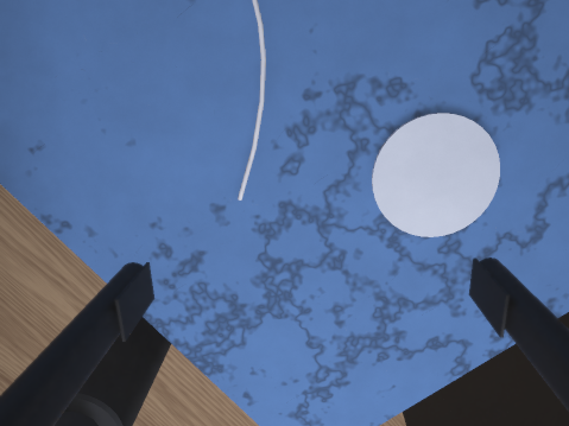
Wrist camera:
The forward offset of the coaster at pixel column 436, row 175 from the gripper's fingertips along the approach axis is 20.5 cm.
The forward offset of pixel column 291, row 182 from the gripper's fingertips along the approach axis is 20.8 cm.
The forward offset of pixel column 267, row 4 from the gripper's fingertips along the approach axis is 20.7 cm.
The forward offset of pixel column 71, row 2 from the gripper's fingertips along the approach axis is 20.5 cm.
Horizontally, the coaster is offset from the gripper to the right.
The end effector points straight at pixel column 71, row 2 after shifting 16.3 cm left and 10.3 cm up.
